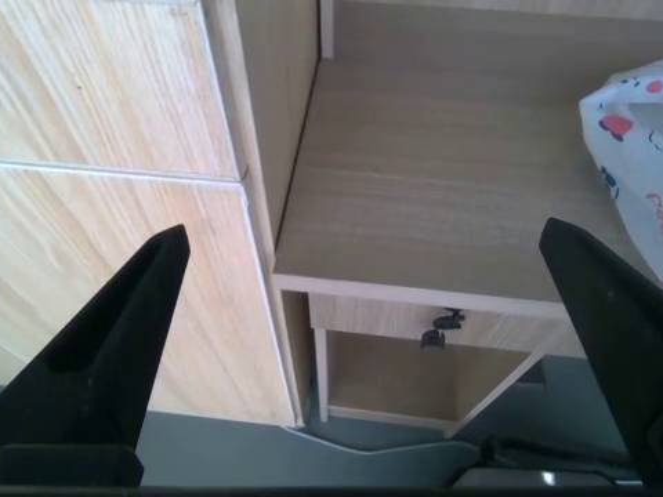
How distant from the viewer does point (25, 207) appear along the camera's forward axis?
1.217ft

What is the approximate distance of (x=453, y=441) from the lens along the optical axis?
100.8cm

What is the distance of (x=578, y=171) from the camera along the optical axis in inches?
19.36

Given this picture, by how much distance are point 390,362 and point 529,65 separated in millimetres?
629

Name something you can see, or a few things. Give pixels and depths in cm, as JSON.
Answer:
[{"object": "drawer fronts", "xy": [43, 95], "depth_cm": 27.4}]

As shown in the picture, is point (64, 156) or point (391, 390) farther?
point (391, 390)

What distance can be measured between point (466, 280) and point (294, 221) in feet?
0.555

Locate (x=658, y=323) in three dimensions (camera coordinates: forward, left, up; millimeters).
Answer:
(90, -64, -15)

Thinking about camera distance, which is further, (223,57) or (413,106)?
(413,106)

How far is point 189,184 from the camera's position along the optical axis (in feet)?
1.072

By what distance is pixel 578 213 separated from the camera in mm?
459

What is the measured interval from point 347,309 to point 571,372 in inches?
34.22

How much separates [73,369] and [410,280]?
34.7 cm

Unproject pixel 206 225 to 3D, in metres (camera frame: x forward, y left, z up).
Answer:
(0.368, 0.101, 0.018)

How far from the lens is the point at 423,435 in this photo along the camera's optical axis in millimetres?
1014

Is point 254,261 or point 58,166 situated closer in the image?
point 58,166

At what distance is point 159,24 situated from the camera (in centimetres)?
22.8

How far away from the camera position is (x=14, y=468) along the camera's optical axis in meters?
0.062
